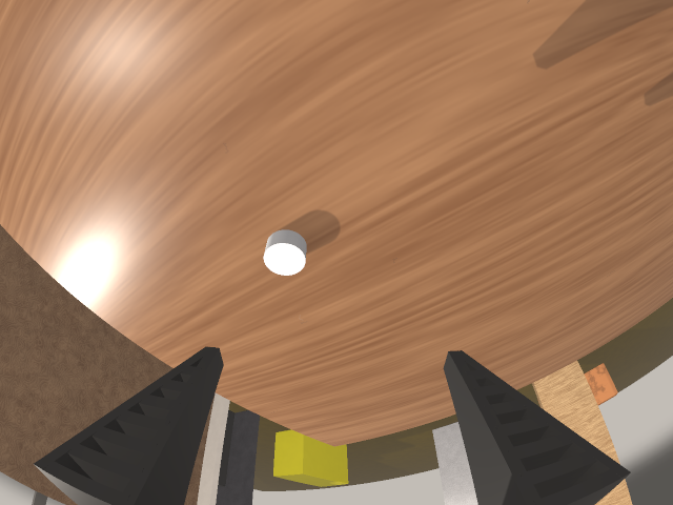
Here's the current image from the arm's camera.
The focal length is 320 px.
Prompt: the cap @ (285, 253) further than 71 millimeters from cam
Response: Yes.

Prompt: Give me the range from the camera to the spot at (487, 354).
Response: 244 millimeters.

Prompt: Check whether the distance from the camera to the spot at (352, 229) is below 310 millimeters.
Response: Yes.

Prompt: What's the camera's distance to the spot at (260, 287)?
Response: 183 millimeters.

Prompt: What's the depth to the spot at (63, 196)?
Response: 135 millimeters.

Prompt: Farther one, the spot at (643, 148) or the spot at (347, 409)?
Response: The spot at (347, 409).

